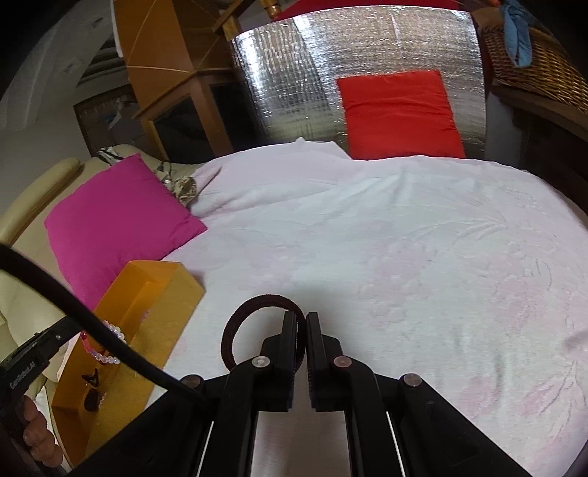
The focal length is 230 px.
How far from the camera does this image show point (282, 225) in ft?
1.330

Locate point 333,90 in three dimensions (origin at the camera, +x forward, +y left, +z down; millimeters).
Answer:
(700, -141, -659)

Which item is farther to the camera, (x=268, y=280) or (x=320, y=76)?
(x=320, y=76)

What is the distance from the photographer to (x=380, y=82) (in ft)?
1.906

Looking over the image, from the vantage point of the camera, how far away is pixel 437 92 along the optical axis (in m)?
0.514

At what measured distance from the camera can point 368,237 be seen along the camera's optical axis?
12.33 inches

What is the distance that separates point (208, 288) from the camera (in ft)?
1.067

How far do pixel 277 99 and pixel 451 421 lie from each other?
1041 millimetres

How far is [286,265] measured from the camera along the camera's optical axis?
32.0 centimetres

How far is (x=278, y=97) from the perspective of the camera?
775 millimetres

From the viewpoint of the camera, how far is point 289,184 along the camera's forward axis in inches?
20.07

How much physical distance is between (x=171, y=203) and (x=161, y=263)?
25.2 cm

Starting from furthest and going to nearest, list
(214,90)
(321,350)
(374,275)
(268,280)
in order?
(214,90)
(268,280)
(374,275)
(321,350)

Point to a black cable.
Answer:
(74, 312)

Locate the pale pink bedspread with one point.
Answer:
(404, 256)

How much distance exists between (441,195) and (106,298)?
0.656 metres

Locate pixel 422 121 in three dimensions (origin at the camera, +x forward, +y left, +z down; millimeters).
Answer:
(543, -397, -439)

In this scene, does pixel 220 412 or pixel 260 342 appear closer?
pixel 220 412

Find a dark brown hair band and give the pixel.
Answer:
[233, 329]

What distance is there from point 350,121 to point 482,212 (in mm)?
555
